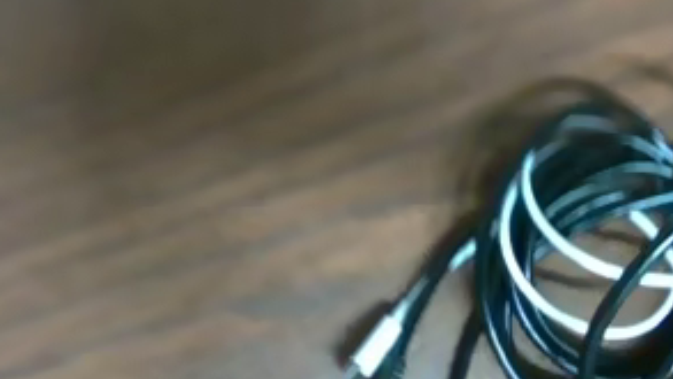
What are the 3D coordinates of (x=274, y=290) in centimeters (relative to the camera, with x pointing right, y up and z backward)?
(-1.8, -3.0, -22.8)

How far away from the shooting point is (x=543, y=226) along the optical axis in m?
0.20

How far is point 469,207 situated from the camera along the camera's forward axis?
23.1cm

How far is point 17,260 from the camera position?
0.23 meters

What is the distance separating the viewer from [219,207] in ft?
0.75

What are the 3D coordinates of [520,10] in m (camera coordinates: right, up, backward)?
(0.060, 0.058, -0.238)

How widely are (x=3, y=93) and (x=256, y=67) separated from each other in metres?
0.07

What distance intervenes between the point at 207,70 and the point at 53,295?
8.0 cm

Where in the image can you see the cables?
(655, 290)

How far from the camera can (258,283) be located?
228 millimetres

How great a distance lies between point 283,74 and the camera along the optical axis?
23.4 centimetres

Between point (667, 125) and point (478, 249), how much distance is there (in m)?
0.08

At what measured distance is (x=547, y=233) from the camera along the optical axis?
204 mm

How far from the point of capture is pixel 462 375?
0.22 metres
